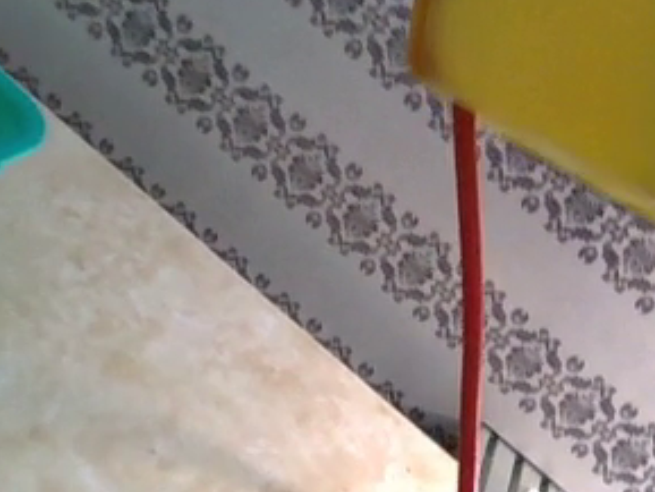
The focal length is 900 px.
Along the camera's viewing axis, the spot at [284, 32] is 0.697 m out.
Seen from the camera, of the spot at [78, 311] and the spot at [547, 270] the further one is the spot at [547, 270].
From the viewpoint of this photo, the spot at [202, 354] is 0.616 m away.
The estimated depth of the spot at [565, 438] from the camera is 0.747 m.
